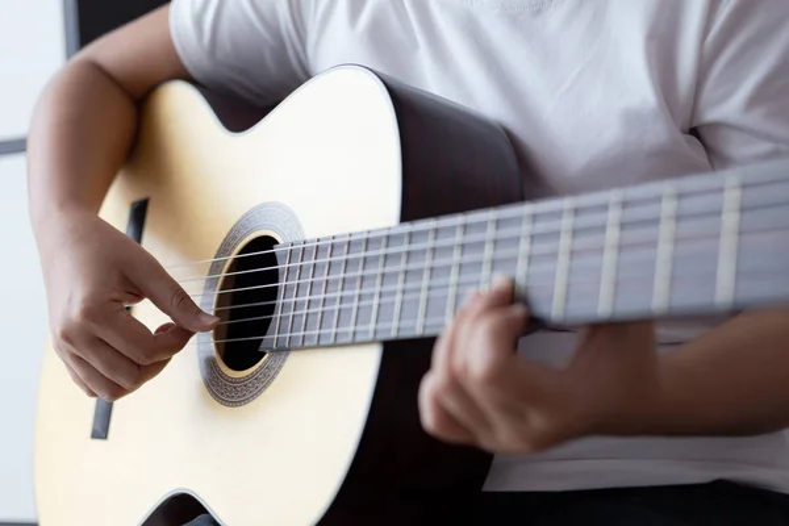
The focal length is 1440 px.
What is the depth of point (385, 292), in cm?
92.6
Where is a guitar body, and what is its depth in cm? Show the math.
Pixel: (296, 395)
Edges: (178, 521), (383, 79)
Span in pixels = sqrt((383 - 178)**2 + (521 - 79)**2) = 487 px
Actual span ~ 36.0 cm
Depth = focal length * actual span / span in pixels = 1440 * 36.0 / 487 = 106.4 cm
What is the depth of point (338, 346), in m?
0.98
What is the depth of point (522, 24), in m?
1.08
